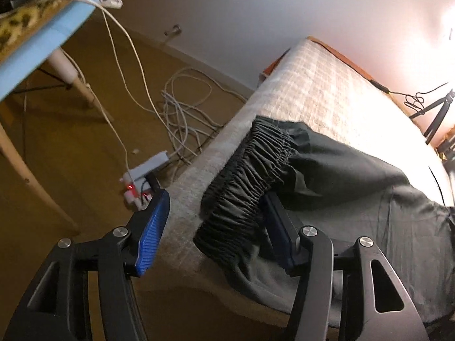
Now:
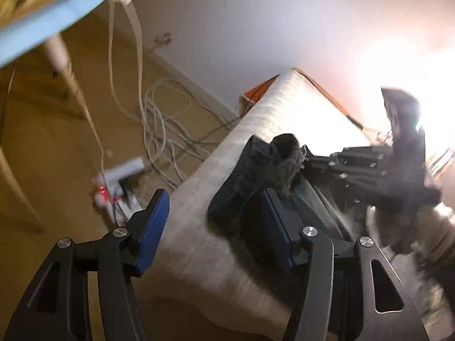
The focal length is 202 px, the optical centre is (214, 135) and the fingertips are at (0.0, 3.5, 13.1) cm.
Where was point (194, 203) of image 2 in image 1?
[190, 194]
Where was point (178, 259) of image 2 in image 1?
[173, 251]
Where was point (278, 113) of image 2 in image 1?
[287, 87]
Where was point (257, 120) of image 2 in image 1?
[264, 98]
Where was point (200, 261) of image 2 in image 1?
[195, 252]
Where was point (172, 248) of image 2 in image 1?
[168, 242]
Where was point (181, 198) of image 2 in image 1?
[176, 191]
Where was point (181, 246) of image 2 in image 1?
[175, 238]
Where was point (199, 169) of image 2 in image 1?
[199, 157]
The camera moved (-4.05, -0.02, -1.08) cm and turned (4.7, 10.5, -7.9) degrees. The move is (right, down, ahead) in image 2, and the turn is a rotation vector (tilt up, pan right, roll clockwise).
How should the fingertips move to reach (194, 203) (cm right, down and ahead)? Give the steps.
Match in image 1: (190, 194)
Lens distortion: small
Without the rotation = (190, 194) rotated by (-4.7, -10.5, 7.9) degrees = (140, 209)
Disparity in x = 140 − 194 = -54 px
Pixels from centre = 140 − 214 = -74 px
Depth = (focal length × move right − pixels from centre × move ahead) / disparity = (202 × (-4.05) − (-74) × (-1.08)) / (-54) = (-818.1 − 79.92) / (-54) = -898.02 / (-54) = 16.6 cm
Right of the camera ≈ -1.7 cm
Down from the camera ≈ 5.8 cm
Offset = (right, down, depth) − fingertips = (-1.7, 5.8, 16.6) − (0.0, 3.5, 13.1) = (-1.7, 2.3, 3.5) cm
Between the fingers? no
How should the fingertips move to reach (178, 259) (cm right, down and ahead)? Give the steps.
Match in image 1: (173, 251)
Lens distortion: noticeable, but triangulation still works here
Without the rotation = (173, 251) rotated by (-4.7, -10.5, 7.9) degrees = (110, 273)
Disparity in x = 110 − 178 = -68 px
Pixels from centre = 110 − 214 = -104 px
Depth = (focal length × move right − pixels from centre × move ahead) / disparity = (202 × (-4.05) − (-104) × (-1.08)) / (-68) = (-818.1 − 112.32) / (-68) = -930.42 / (-68) = 13.7 cm
Right of the camera ≈ -2.9 cm
Down from the camera ≈ 9.8 cm
Offset = (right, down, depth) − fingertips = (-2.9, 9.8, 13.7) − (0.0, 3.5, 13.1) = (-2.9, 6.3, 0.6) cm
Between the fingers? no
